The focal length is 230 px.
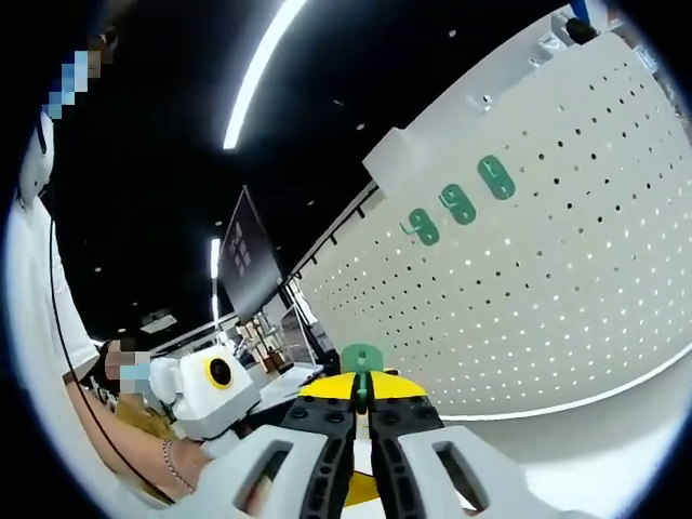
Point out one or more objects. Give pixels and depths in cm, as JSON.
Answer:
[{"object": "green hook", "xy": [361, 358], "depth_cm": 12.7}]

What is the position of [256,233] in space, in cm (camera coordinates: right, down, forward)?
(-32.5, -10.5, 67.5)

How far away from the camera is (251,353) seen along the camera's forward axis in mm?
4184

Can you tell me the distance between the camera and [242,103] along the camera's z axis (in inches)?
46.98

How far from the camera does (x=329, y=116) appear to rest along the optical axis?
2.17 metres

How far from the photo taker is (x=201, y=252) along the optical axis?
3001 mm

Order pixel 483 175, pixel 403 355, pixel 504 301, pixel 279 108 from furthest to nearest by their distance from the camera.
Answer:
1. pixel 279 108
2. pixel 403 355
3. pixel 504 301
4. pixel 483 175

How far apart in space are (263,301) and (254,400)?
0.66m

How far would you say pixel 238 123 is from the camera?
53.56 inches

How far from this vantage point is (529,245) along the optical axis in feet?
0.58

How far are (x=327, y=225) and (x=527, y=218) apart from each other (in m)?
4.38

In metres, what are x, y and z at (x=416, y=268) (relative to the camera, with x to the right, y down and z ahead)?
(0.073, 0.004, 0.283)

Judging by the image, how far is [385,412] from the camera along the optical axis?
6.7 cm

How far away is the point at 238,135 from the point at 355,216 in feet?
9.44

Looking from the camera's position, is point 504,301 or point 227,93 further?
point 227,93

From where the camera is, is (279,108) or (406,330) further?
(279,108)

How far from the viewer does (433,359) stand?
0.31 meters

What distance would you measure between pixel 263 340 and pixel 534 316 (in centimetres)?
463.7
